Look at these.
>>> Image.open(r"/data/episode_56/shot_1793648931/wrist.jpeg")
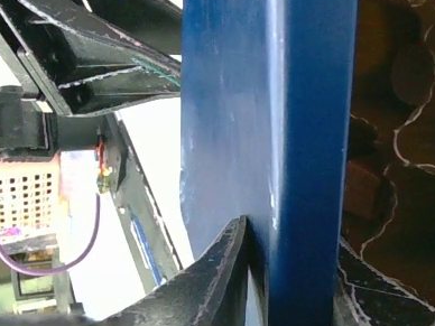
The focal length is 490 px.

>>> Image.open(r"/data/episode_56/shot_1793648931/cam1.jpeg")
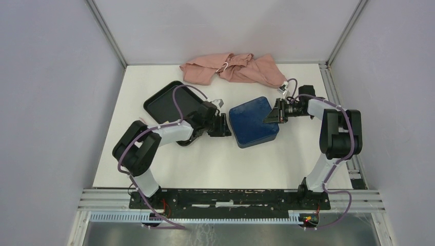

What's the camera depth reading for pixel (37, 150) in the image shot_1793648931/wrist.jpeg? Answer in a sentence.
The distance from the camera to pixel (37, 150) in the image shot_1793648931/wrist.jpeg comes out to 63.2 centimeters.
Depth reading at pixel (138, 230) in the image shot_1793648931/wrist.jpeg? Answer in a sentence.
Seen from the camera, pixel (138, 230) in the image shot_1793648931/wrist.jpeg lies at a depth of 57.8 centimeters.
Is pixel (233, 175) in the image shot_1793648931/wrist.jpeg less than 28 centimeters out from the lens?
yes
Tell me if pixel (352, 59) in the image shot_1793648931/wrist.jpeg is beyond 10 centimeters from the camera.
no
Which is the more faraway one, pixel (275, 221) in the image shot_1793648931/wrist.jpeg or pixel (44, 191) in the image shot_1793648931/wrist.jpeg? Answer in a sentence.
Between pixel (275, 221) in the image shot_1793648931/wrist.jpeg and pixel (44, 191) in the image shot_1793648931/wrist.jpeg, the more distant from the lens is pixel (44, 191) in the image shot_1793648931/wrist.jpeg.
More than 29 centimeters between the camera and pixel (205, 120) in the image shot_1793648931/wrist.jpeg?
no
